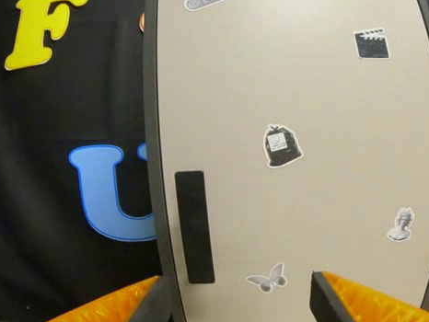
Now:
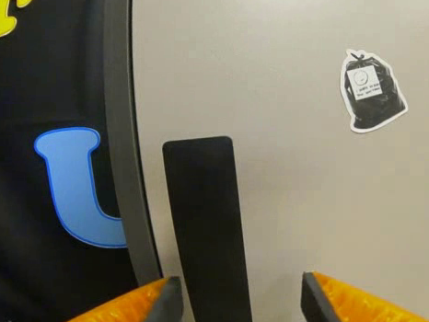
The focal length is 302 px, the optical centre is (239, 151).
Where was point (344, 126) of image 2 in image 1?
[264, 165]
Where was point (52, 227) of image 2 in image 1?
[80, 225]
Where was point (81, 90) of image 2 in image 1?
[108, 113]
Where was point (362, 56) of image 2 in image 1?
[277, 127]
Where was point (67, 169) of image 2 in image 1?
[95, 178]
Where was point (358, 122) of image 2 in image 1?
[272, 163]
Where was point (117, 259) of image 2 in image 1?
[136, 251]
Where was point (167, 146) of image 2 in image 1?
[176, 175]
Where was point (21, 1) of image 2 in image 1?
[55, 34]
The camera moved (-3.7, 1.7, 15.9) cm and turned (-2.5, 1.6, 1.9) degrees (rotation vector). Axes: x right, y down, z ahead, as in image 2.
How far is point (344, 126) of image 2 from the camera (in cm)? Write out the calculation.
Same point in image 1: (264, 165)
Lens distortion: too large to triangulate
Depth by eye ≈ 15.1 cm
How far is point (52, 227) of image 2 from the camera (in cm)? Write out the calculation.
Same point in image 1: (80, 225)
Lens distortion: too large to triangulate
Depth by eye ≈ 53.1 cm
